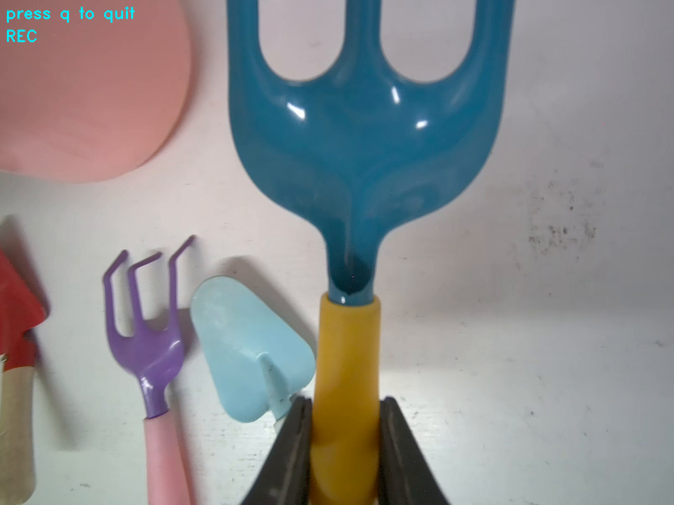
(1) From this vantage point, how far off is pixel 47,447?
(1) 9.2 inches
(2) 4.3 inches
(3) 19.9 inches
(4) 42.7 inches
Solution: (1) 9.2 inches
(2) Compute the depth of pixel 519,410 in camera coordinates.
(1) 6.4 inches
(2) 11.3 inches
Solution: (1) 6.4 inches
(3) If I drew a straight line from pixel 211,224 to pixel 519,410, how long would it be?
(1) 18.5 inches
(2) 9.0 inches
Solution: (2) 9.0 inches
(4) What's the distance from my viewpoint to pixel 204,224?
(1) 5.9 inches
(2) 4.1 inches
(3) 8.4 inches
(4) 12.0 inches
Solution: (3) 8.4 inches
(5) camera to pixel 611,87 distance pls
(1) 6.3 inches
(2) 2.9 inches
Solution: (1) 6.3 inches
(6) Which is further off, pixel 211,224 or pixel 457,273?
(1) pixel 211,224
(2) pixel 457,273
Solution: (1) pixel 211,224
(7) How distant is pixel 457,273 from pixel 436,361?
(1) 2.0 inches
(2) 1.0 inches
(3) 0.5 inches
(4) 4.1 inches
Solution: (1) 2.0 inches
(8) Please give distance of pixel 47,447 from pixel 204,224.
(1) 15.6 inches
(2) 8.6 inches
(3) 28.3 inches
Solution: (2) 8.6 inches
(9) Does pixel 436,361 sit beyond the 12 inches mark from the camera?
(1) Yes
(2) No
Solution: (2) No
